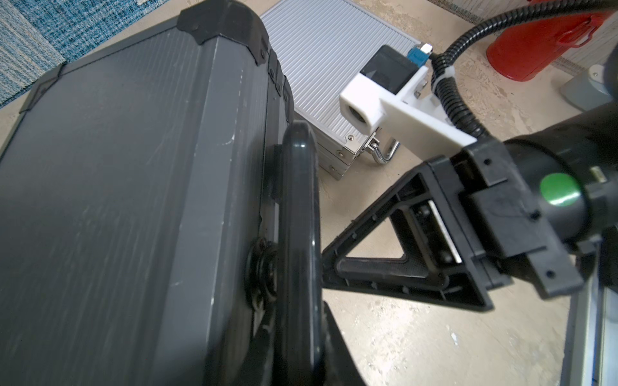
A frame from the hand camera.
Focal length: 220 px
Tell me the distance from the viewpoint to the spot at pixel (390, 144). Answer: 30.6cm.
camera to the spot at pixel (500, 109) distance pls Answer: 35.0cm.
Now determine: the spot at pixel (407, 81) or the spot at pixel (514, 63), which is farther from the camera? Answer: The spot at pixel (514, 63).
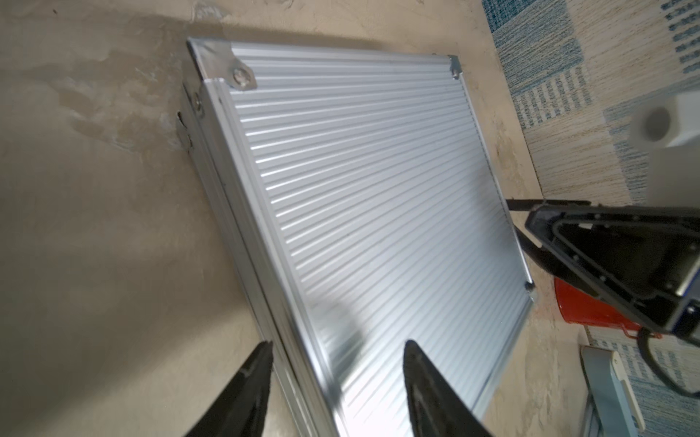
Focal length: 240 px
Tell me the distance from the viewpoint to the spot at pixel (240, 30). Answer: 16.0cm.
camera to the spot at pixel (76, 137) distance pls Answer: 10.9cm.
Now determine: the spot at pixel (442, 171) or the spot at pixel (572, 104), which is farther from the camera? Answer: The spot at pixel (572, 104).
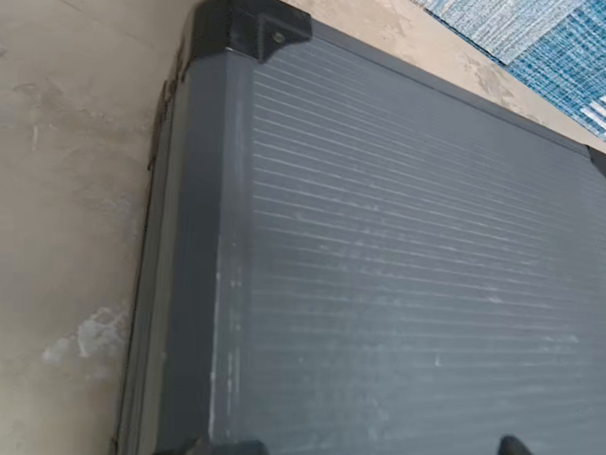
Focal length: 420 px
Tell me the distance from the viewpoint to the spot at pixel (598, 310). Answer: 22.2cm.
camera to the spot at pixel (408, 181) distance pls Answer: 18.9cm.
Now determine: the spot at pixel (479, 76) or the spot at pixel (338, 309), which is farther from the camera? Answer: The spot at pixel (479, 76).
